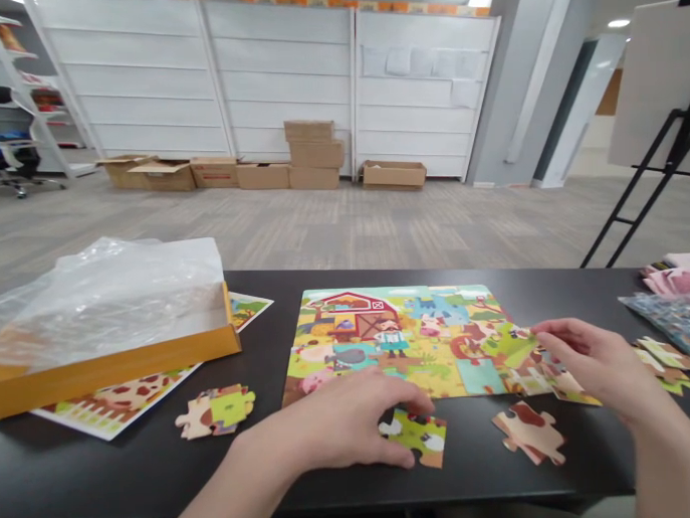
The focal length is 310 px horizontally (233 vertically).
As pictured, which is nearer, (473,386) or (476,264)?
(473,386)

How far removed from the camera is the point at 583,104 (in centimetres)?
240.2

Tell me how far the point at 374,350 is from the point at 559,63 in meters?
3.217

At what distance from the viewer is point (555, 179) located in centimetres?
294.5

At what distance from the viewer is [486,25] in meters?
2.030

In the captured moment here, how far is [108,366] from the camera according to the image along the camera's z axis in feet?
1.276

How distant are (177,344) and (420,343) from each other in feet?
0.944

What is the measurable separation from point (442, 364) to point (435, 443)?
0.105 metres

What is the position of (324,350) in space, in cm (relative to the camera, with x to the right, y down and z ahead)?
(-2.3, 14.9, 41.3)

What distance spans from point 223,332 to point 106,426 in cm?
13.4

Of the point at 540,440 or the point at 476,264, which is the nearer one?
the point at 540,440

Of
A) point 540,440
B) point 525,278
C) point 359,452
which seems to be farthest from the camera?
point 525,278

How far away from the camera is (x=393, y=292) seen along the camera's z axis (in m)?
0.518

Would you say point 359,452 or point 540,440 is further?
point 540,440

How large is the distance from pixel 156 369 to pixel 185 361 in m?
0.031

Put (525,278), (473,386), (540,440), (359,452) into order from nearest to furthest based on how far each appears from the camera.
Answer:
1. (359,452)
2. (540,440)
3. (473,386)
4. (525,278)

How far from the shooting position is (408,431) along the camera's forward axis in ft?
1.030

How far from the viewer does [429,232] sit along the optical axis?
197.7cm

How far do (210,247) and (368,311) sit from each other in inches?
11.88

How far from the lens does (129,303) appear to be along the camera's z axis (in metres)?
0.406

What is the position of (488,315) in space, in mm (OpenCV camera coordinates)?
(218, 112, 460)

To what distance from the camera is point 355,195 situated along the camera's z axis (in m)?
2.689

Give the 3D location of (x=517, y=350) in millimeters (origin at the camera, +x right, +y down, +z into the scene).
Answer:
(189, 131, 335)
